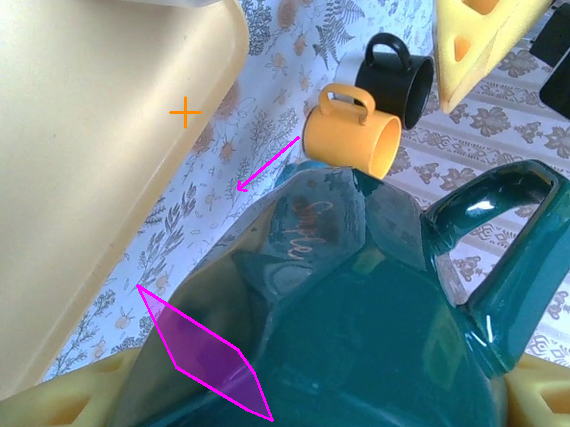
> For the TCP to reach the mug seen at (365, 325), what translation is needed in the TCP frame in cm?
Right: 0.7 centimetres, then up: 3.2 centimetres, then back: 2.2 centimetres
